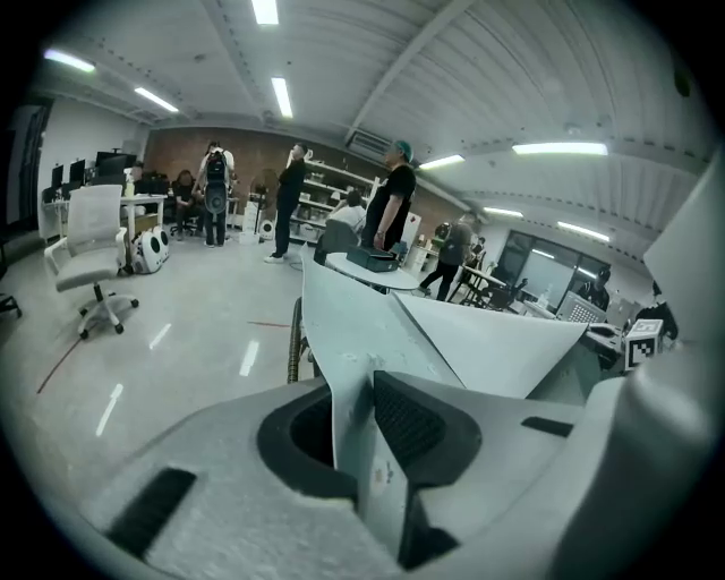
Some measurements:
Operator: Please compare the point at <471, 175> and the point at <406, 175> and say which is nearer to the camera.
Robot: The point at <406, 175>.
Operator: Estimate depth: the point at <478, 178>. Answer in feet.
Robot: Approximately 10.6 feet.
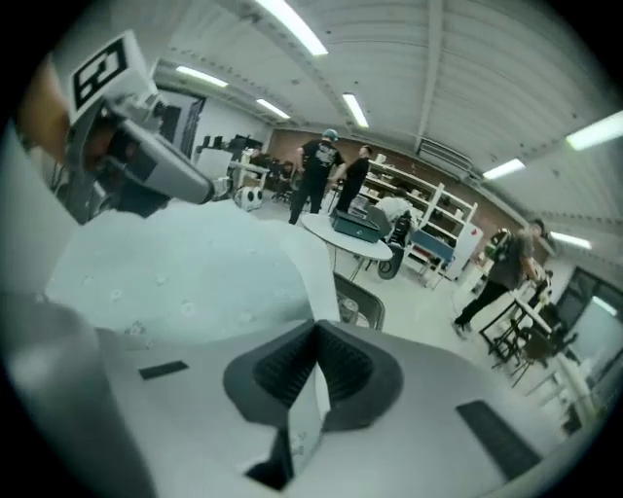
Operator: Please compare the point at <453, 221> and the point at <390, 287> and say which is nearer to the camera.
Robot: The point at <390, 287>.
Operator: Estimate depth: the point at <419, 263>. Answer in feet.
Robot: Approximately 10.7 feet.
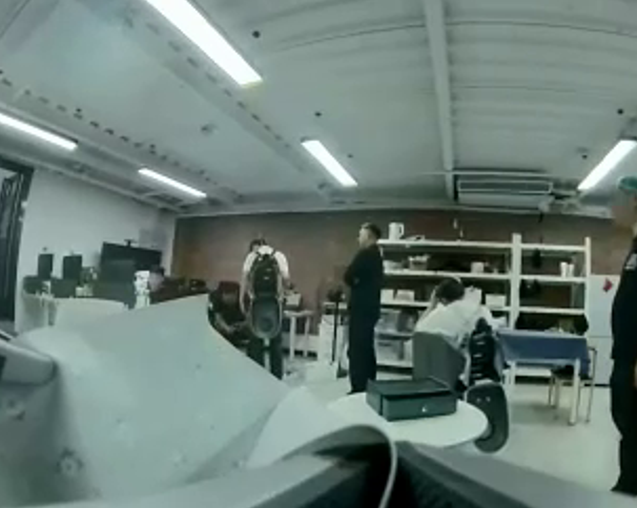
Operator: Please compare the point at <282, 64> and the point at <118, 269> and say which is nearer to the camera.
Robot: The point at <282, 64>.
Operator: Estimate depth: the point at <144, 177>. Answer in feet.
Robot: Approximately 16.4 feet.
